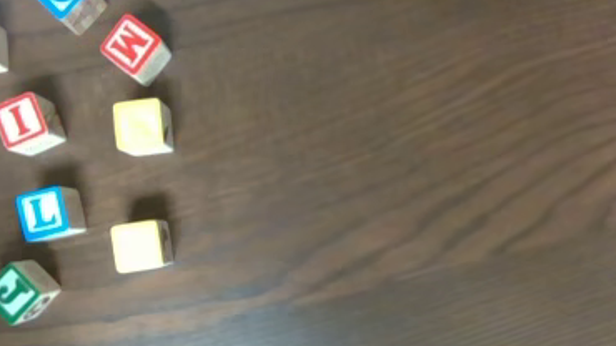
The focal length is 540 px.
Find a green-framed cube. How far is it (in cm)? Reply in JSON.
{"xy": [24, 290], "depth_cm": 35.1}
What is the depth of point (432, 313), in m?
0.370
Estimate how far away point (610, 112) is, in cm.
36.5
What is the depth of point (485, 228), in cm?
36.8
